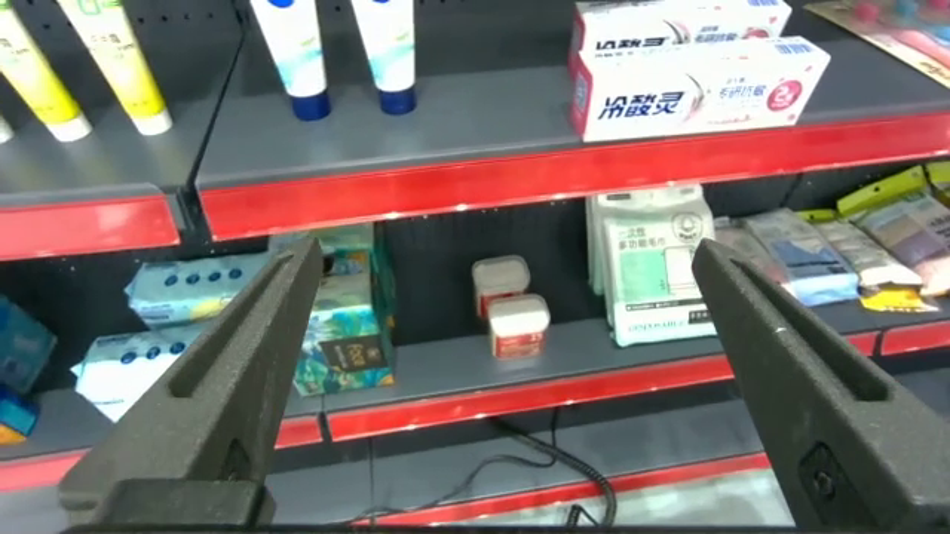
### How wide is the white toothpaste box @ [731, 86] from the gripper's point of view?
about 6.7 centimetres

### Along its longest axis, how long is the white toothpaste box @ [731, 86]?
about 19.6 centimetres

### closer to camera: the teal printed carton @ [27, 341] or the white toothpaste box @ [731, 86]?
the white toothpaste box

